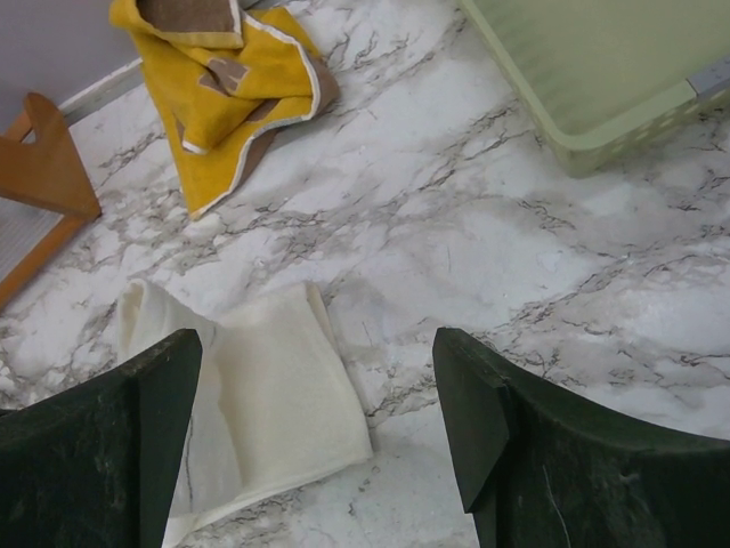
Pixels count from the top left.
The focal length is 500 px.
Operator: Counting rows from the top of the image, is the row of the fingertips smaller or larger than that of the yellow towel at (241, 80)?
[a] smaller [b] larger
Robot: [b]
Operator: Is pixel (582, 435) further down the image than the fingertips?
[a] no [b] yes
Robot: [b]
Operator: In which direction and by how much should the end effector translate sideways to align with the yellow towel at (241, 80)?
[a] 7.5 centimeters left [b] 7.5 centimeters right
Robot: [a]
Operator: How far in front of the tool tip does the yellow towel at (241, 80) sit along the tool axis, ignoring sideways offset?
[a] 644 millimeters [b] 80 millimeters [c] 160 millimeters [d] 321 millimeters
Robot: [d]
